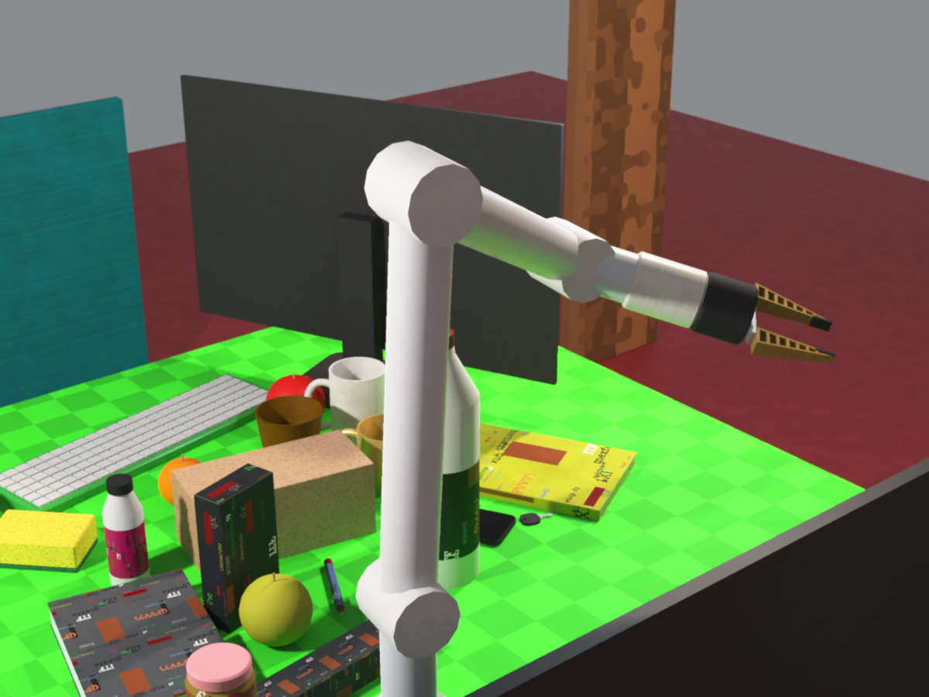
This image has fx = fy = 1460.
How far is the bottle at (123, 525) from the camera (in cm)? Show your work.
Physical size ≈ 13.1 cm
Endpoints: (118, 474), (130, 581)
Size in the image = sqrt((130 - 118)^2 + (581 - 474)^2) = 108 px
Depth = focal length * physical size / size in the image = 1460 * 13.1 / 108 = 177.1 cm
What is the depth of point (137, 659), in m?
1.552
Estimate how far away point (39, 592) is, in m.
1.721
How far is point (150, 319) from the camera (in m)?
4.835
